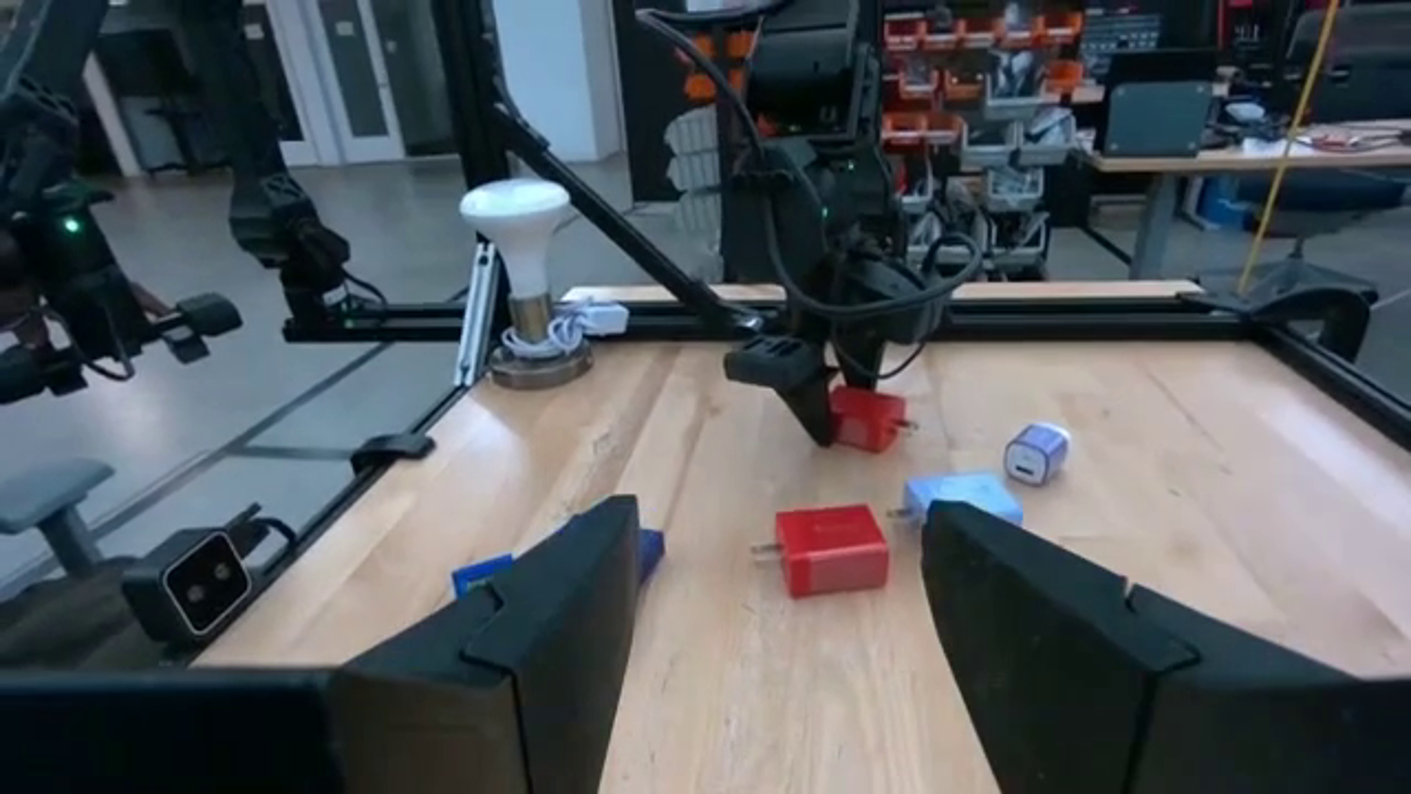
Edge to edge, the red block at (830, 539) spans 5.5 cm.
